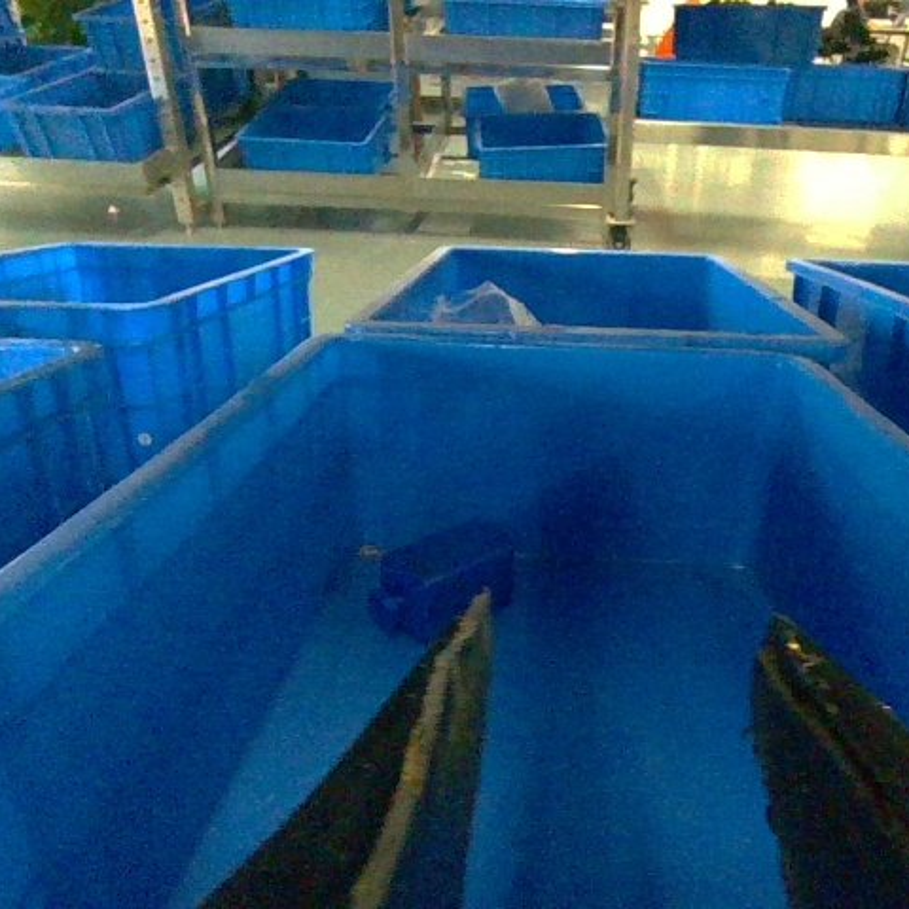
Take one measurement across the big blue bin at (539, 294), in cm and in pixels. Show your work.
Real size: about 34.2 cm
Edge pixels: (395, 286), (801, 311)
Size in the image = sqrt((801 - 395)^2 + (311 - 286)^2) = 407 px
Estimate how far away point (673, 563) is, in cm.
53.3
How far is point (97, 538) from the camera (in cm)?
23.7
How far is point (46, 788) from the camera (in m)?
0.22
